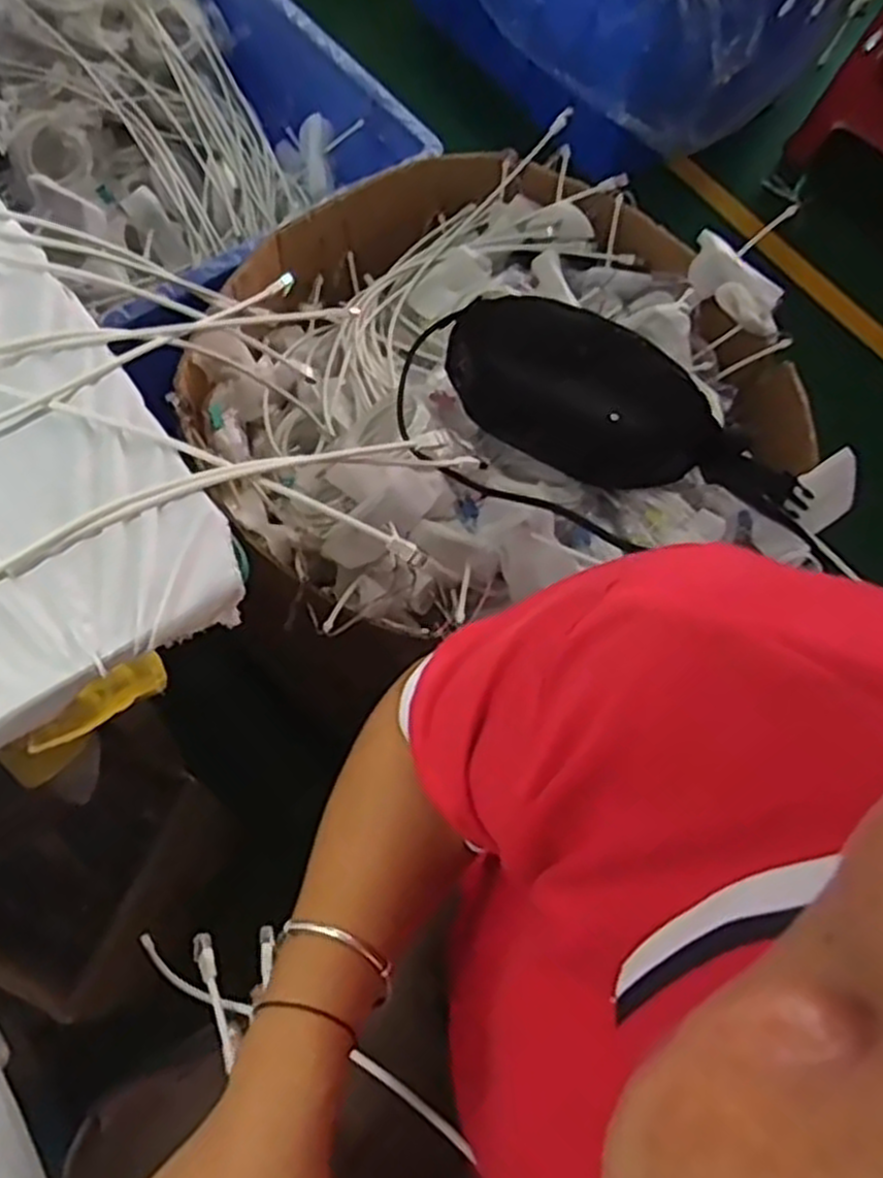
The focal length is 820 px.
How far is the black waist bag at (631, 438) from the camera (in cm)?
74.7
